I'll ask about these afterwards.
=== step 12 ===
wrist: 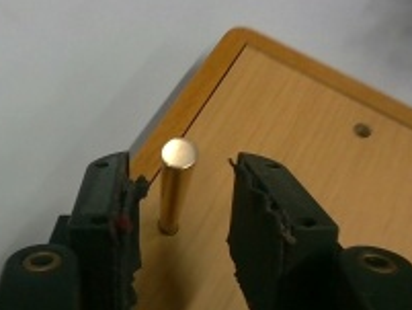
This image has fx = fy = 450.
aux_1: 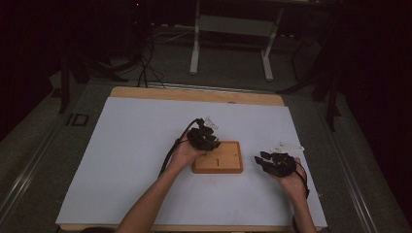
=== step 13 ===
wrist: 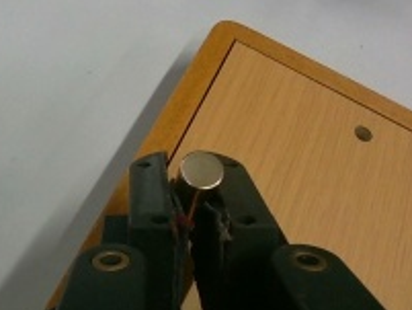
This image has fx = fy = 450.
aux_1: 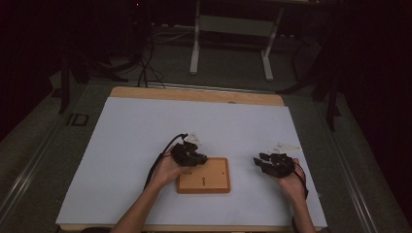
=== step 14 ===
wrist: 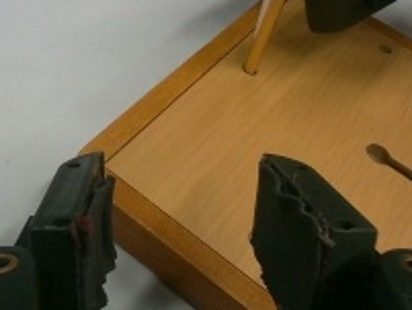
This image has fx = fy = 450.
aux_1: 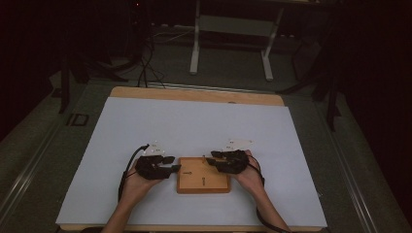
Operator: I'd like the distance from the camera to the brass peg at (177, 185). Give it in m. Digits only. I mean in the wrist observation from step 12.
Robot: 0.088
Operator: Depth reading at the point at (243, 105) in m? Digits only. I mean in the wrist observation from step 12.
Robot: 0.156
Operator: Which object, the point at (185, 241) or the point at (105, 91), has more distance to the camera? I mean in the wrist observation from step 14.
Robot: point at (105, 91)
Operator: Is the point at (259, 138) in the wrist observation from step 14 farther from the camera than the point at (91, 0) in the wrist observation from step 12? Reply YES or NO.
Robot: NO
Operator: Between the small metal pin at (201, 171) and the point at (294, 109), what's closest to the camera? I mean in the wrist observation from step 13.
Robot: small metal pin at (201, 171)
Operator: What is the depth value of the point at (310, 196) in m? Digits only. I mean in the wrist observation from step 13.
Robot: 0.118
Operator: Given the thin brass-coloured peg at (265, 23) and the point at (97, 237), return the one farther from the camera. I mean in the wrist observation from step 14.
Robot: thin brass-coloured peg at (265, 23)
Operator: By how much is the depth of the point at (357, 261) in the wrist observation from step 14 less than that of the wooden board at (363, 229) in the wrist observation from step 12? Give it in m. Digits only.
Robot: 0.069
